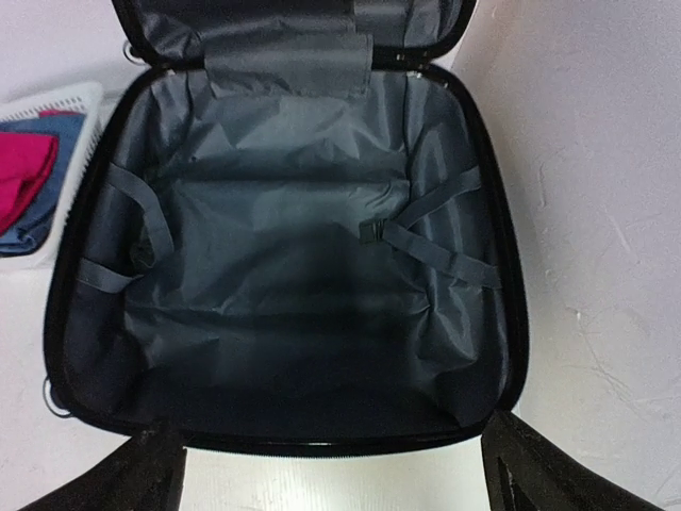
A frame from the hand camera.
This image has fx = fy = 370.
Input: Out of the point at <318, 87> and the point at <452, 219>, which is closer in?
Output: the point at <452, 219>
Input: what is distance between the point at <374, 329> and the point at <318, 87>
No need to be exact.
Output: 29 cm
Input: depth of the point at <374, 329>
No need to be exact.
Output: 36 cm
